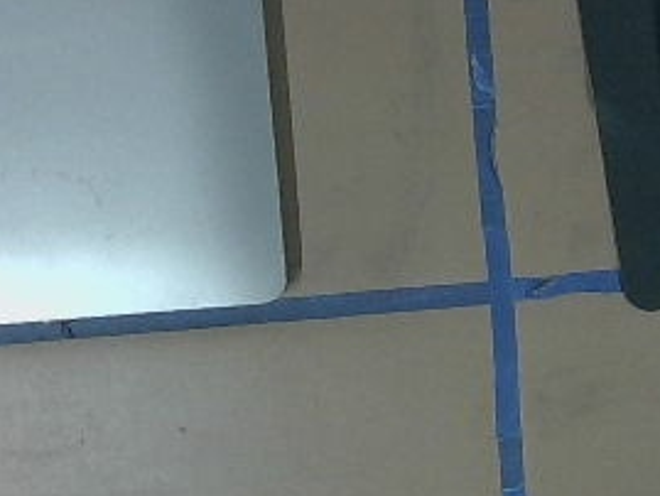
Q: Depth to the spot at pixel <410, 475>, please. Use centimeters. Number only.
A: 48
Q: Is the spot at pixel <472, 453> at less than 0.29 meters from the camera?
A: nope
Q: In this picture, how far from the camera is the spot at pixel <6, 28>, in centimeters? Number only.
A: 48
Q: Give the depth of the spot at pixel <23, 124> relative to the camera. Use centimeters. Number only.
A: 48
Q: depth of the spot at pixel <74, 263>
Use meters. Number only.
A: 0.48
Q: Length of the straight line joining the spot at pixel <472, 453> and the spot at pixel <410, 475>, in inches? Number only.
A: 1
